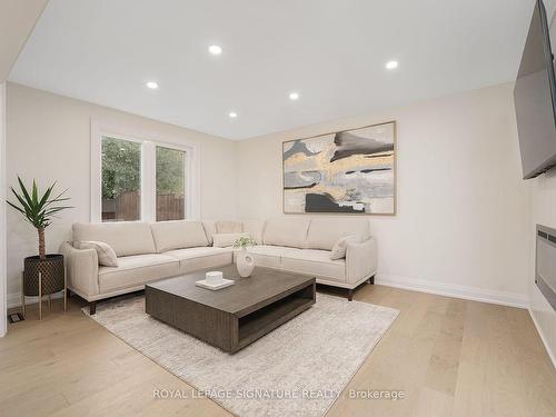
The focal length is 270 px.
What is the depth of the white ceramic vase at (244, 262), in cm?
280.5
